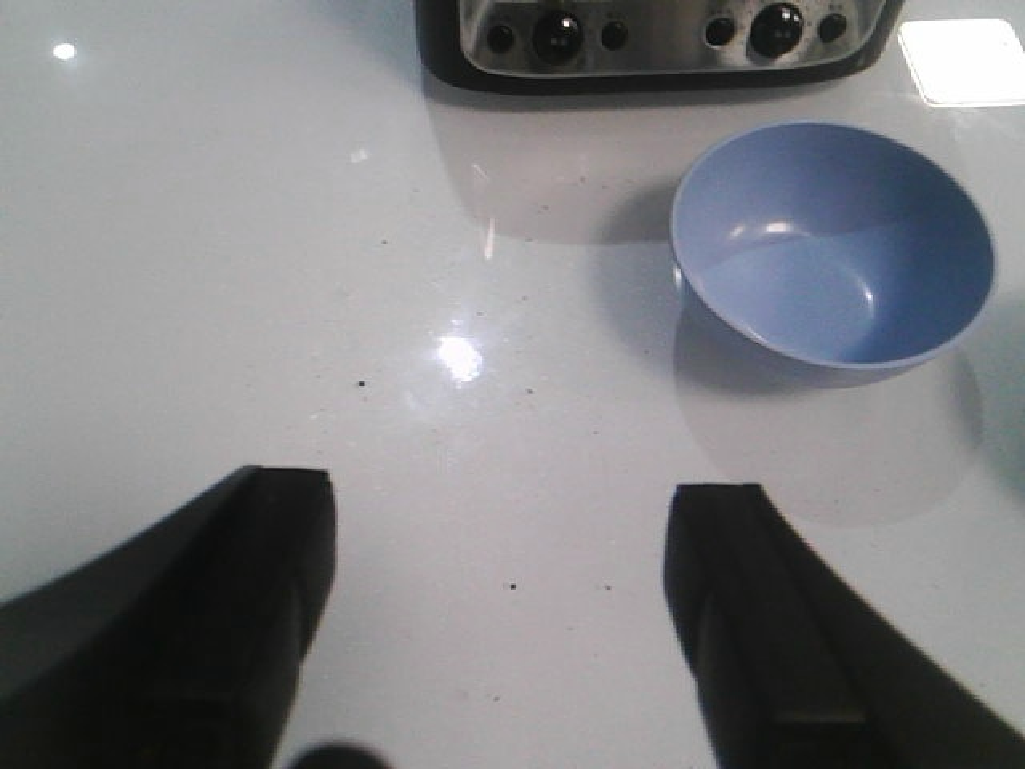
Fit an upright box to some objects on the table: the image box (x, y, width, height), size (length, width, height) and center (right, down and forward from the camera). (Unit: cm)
- blue bowl: [671, 123, 324, 263]; [13.3, 12.5, 5.7]; [13.9, -5.0, 35.7] cm

